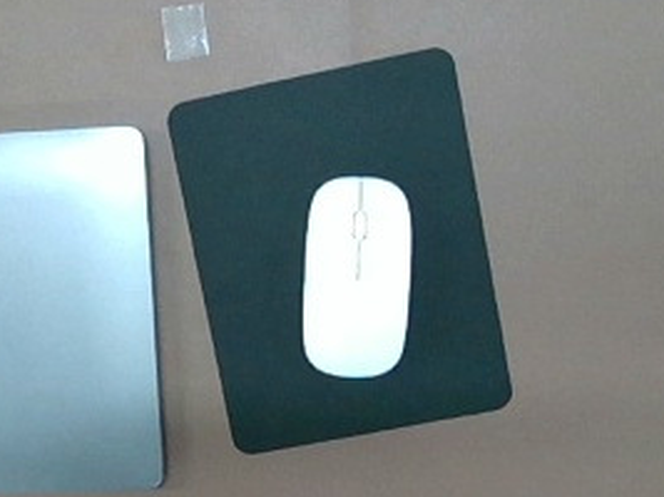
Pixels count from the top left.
the spot at pixel (138, 398) depth from viewpoint (m):
0.546
the spot at pixel (205, 150) / the spot at pixel (220, 488) distance (m):
0.199
the spot at pixel (356, 257) range from camera (m):
0.553
the spot at pixel (297, 6) / the spot at pixel (481, 75) distance (m):
0.109
distance camera to the spot at pixel (220, 488) (m):
0.562
depth reading for the spot at pixel (401, 152) (m):
0.555
distance from camera to the spot at pixel (481, 75) (m):
0.555
